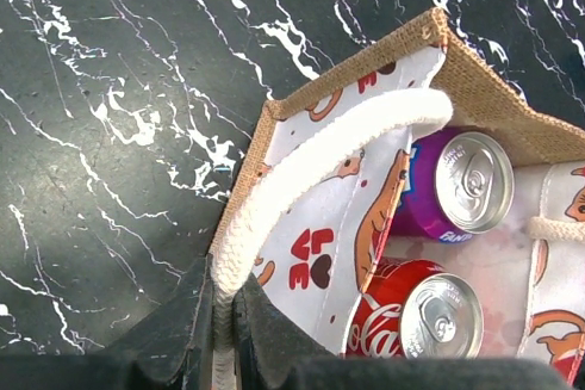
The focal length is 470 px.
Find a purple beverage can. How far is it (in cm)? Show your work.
Pixel: (456, 198)
Edges: (447, 242), (465, 132)
Span in the image = √((465 - 447)² + (242 - 132)²) = 111 px
True span ≈ 6.0 cm
Depth = focal length · true span / span in the image = 470 · 6.0 / 111 = 25.4 cm
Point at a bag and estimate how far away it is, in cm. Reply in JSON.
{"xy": [313, 202], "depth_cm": 22.8}
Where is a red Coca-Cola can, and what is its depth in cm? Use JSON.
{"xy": [419, 311], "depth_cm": 22.9}
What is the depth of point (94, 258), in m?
0.28
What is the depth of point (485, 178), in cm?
24.8
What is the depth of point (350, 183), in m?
0.20
